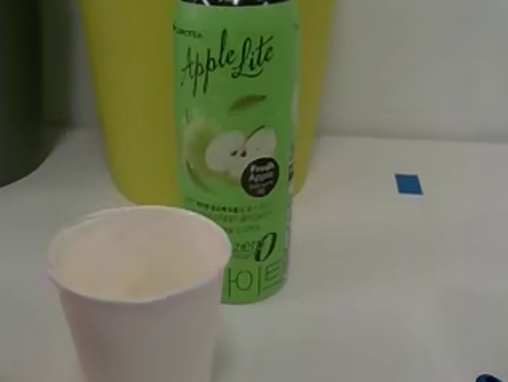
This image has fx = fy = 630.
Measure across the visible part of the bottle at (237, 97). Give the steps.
True size ≈ 5.9 cm
Endpoints: (175, 97), (295, 97)
Size in the image = 295 - 175 = 120 px
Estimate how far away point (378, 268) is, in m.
0.39
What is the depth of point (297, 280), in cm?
37.6
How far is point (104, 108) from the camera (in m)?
0.45
